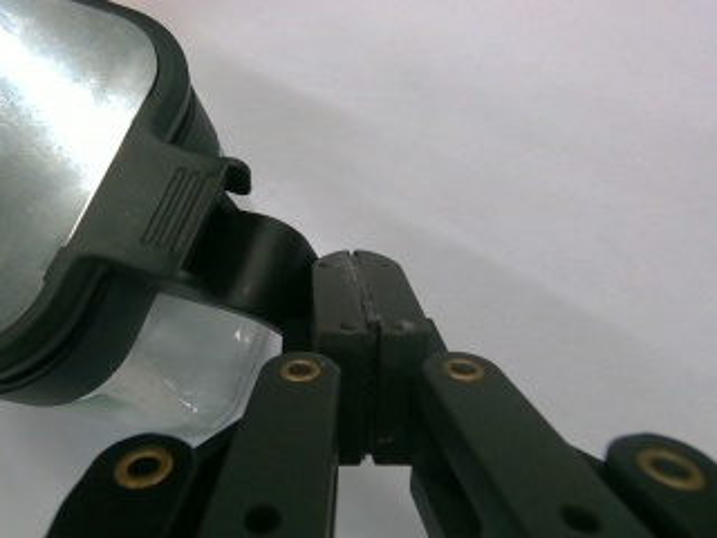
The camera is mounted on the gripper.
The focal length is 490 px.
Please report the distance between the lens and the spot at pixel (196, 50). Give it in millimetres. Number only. 225
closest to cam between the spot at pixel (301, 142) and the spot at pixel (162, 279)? spot at pixel (162, 279)
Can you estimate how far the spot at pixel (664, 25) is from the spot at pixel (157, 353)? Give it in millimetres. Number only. 218
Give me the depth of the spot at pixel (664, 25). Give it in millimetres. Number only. 189
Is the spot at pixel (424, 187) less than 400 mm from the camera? Yes.
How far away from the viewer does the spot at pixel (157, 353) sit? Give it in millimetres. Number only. 162
